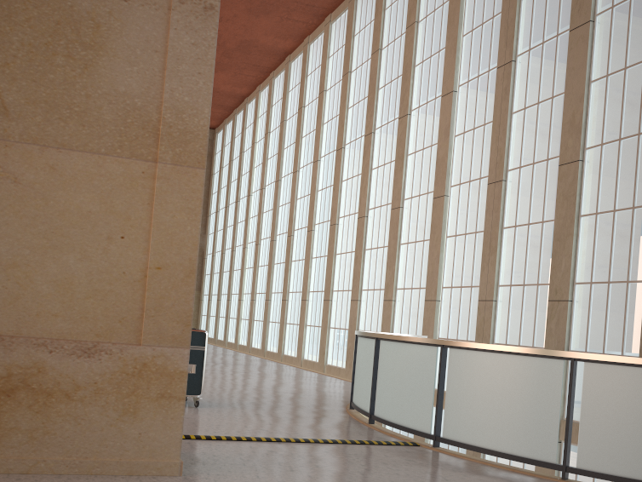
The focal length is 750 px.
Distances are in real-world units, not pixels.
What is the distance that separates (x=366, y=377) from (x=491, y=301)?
8.11 m

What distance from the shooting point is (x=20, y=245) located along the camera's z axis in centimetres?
801

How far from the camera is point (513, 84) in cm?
2253

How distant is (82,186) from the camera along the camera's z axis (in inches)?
326

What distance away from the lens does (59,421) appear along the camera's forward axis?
26.2 feet

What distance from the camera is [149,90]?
8627 millimetres

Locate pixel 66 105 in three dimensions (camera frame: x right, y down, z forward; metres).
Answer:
(-2.77, -1.47, 8.30)

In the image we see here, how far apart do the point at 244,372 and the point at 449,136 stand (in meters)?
10.4

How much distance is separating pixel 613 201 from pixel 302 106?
1008 inches

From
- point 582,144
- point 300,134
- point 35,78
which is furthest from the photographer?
point 300,134

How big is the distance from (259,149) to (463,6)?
25.5 meters

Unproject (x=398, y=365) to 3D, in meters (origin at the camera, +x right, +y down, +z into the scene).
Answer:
(1.38, 2.23, 13.35)

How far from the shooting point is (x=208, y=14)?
350 inches

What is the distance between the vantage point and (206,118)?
880cm

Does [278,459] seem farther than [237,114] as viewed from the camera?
No

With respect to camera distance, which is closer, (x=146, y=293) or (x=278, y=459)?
(x=146, y=293)

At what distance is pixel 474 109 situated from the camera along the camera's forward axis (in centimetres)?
2454

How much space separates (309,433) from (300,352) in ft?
81.4

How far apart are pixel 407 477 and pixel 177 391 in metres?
3.20

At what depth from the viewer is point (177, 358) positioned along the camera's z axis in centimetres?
847

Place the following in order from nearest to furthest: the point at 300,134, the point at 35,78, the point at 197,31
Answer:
the point at 35,78 < the point at 197,31 < the point at 300,134

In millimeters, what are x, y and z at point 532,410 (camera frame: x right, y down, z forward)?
(3007, 2399, 10596)

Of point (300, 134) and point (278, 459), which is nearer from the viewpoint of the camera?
point (278, 459)
